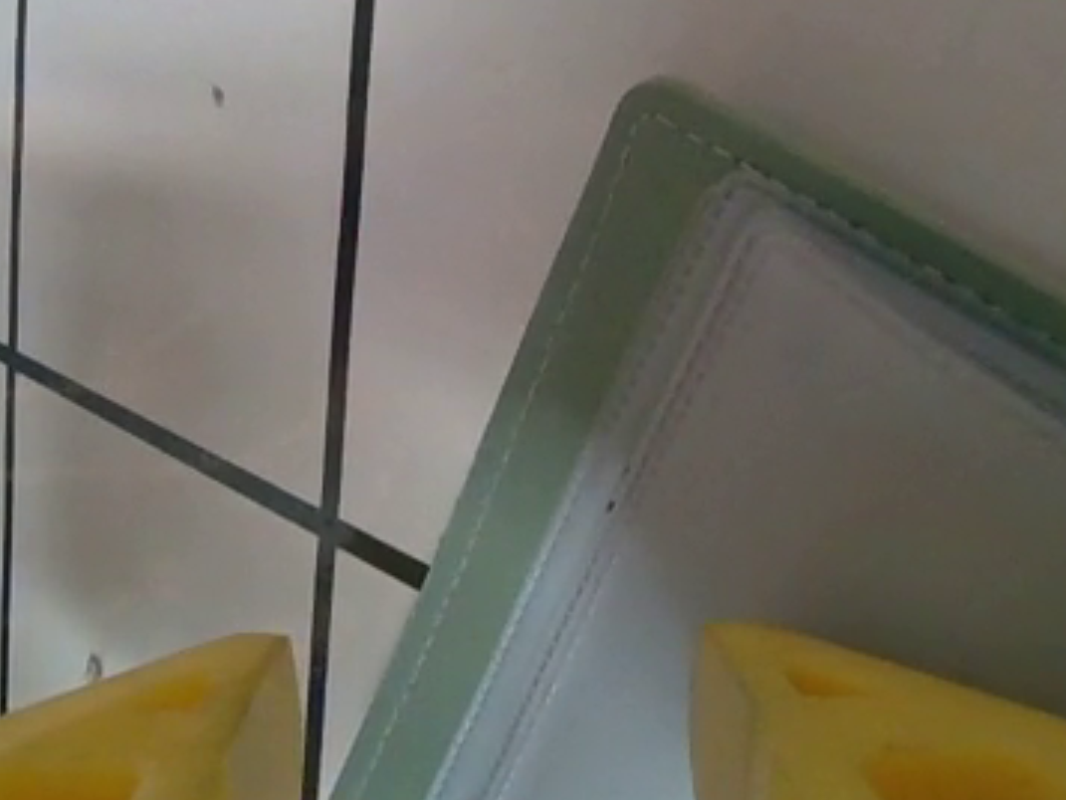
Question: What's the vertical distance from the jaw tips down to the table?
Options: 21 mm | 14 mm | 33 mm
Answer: 33 mm

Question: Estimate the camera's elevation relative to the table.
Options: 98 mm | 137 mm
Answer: 98 mm

